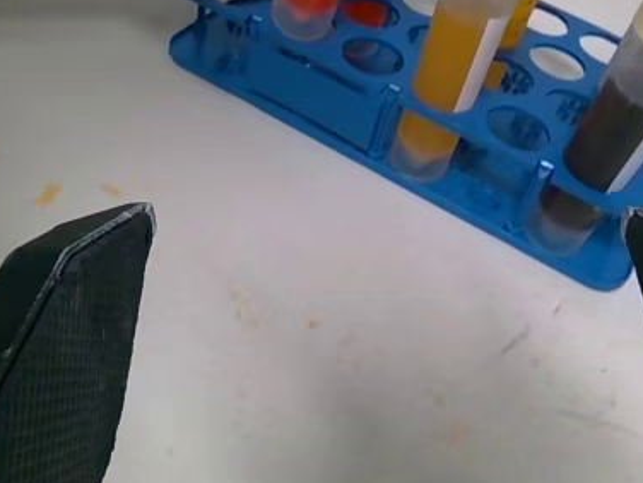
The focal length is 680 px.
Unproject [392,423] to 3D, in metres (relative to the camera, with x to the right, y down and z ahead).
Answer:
(0.024, 0.061, 0.231)

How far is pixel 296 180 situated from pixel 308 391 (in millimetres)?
99

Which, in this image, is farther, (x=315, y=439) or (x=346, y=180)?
(x=346, y=180)

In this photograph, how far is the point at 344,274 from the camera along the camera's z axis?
0.877ft

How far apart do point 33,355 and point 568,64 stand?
321 mm

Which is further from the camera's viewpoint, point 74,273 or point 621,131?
point 621,131

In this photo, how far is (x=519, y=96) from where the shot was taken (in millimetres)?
281

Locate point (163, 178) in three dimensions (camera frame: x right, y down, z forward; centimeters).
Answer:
(-6.6, -2.6, 28.1)

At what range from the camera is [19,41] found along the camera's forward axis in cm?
31.5

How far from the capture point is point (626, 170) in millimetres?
244

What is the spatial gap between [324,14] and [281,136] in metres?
0.060

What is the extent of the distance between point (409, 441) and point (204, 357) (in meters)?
0.074

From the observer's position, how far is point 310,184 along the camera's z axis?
0.970 ft

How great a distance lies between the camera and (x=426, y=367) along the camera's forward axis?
0.248m

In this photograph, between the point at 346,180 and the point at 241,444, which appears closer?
the point at 241,444

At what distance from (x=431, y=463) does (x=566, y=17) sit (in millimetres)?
237

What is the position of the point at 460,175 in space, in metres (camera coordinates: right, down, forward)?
(0.062, -0.029, 0.297)

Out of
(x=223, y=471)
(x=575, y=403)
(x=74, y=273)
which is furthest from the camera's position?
(x=575, y=403)

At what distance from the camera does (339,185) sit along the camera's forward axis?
29.8 cm

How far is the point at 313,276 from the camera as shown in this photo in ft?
0.865

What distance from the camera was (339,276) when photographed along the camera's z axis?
0.266 metres

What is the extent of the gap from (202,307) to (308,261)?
0.047 metres

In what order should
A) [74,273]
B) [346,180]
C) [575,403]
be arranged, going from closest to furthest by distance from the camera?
[74,273] < [575,403] < [346,180]
